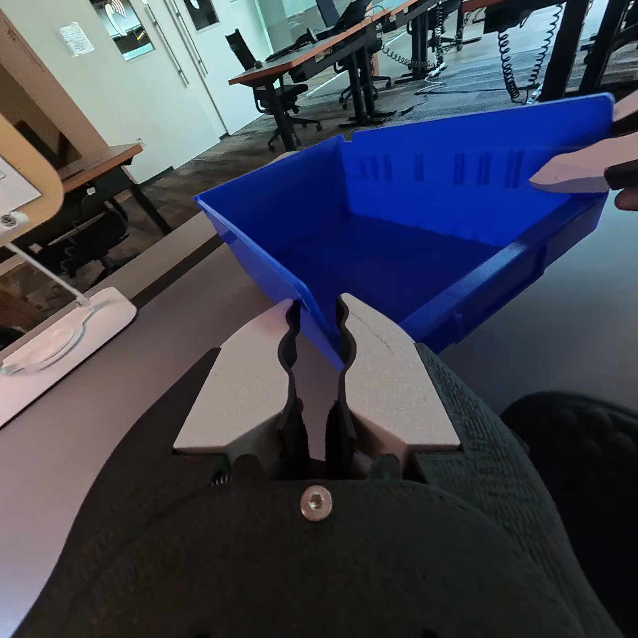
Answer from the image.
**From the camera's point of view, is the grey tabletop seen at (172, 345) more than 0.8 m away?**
no

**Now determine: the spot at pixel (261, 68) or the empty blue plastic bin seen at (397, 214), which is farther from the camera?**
the spot at pixel (261, 68)

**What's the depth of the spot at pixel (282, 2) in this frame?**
3.850 m

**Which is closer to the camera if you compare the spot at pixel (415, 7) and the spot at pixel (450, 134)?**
the spot at pixel (450, 134)

